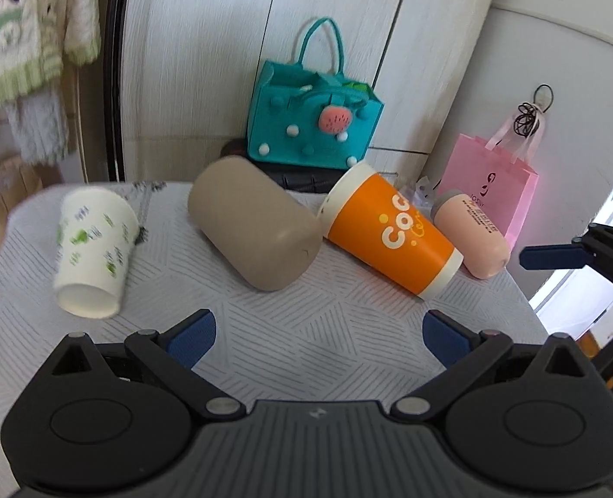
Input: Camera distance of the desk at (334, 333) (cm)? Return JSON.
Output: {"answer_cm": 25.5}
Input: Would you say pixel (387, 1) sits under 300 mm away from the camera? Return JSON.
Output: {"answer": false}
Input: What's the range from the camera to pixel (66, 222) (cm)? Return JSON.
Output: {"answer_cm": 19.0}
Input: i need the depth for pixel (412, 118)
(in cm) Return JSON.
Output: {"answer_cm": 99.4}
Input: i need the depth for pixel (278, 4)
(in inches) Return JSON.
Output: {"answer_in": 24.4}
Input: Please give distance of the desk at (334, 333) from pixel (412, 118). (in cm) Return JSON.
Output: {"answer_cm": 96.0}
